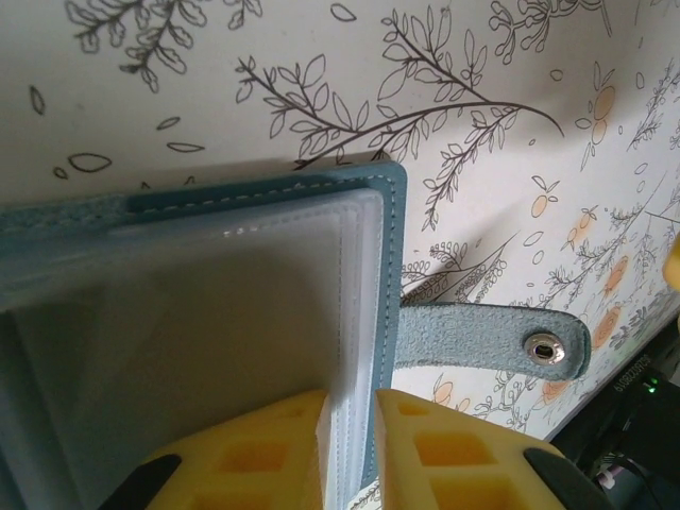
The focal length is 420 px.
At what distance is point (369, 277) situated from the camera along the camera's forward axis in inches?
3.69

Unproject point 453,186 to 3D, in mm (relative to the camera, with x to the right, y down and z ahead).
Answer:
(29, -19, 111)

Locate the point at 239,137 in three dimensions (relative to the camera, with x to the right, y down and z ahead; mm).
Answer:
(-18, -21, 72)

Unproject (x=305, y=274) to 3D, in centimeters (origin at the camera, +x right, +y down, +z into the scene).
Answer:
(-0.7, 0.4, 8.1)

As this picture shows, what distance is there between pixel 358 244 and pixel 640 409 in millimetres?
299

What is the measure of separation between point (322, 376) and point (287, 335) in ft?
0.054

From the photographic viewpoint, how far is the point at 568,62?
12.1 centimetres

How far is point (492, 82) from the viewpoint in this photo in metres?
0.105

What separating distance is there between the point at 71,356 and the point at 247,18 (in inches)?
2.30

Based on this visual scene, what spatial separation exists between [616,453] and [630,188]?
0.717 ft

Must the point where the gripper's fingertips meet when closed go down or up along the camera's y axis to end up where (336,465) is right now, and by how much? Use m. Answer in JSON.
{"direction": "down", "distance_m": 0.021}

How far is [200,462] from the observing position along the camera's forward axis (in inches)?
2.43

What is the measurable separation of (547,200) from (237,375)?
0.119 meters

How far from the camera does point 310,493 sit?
0.210ft

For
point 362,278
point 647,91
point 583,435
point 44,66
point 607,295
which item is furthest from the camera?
point 583,435

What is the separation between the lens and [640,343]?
297 mm

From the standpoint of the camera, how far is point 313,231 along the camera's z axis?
80 millimetres

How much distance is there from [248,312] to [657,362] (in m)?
0.353

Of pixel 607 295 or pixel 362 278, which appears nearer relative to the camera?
pixel 362 278

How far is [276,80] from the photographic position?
0.072 meters

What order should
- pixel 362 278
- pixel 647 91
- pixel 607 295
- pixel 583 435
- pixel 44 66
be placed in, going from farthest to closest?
pixel 583 435
pixel 607 295
pixel 647 91
pixel 362 278
pixel 44 66

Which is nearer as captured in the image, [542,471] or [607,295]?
[542,471]

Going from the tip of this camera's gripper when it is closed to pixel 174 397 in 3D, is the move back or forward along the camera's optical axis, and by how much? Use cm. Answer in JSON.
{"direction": "back", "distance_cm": 2.1}

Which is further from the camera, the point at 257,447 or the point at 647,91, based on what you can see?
the point at 647,91

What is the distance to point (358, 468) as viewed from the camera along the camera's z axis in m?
0.117

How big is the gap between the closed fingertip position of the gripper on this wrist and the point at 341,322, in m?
0.020

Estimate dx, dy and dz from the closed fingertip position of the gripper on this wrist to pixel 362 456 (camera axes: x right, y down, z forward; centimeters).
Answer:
(0.4, 2.2, 2.3)
